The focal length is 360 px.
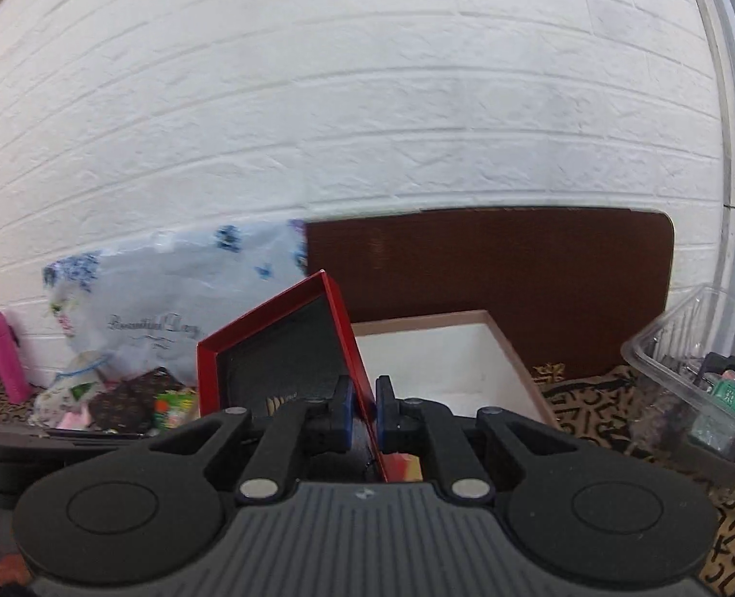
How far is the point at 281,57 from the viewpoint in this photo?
0.340 metres

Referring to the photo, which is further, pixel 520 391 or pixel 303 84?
pixel 303 84

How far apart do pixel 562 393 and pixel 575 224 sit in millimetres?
208

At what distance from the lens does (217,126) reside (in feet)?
1.210

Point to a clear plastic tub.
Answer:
(694, 384)

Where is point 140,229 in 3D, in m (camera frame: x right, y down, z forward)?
(-0.307, -0.093, 0.412)

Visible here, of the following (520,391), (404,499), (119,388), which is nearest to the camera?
(404,499)

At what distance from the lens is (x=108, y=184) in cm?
38.9

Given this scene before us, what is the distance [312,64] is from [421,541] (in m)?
0.432

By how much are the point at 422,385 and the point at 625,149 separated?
41.8 cm

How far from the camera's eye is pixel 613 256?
0.366 meters

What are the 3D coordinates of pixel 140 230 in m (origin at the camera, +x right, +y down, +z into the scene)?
(-0.308, -0.093, 0.413)

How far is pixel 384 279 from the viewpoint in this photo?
15.60 inches

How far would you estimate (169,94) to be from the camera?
1.148ft

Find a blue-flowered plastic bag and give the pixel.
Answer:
(173, 293)

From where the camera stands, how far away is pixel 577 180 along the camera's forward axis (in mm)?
381

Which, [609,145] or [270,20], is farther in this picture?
[609,145]

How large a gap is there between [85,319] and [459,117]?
2.002 ft

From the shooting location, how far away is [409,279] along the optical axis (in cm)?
39.5

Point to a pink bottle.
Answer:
(6, 365)
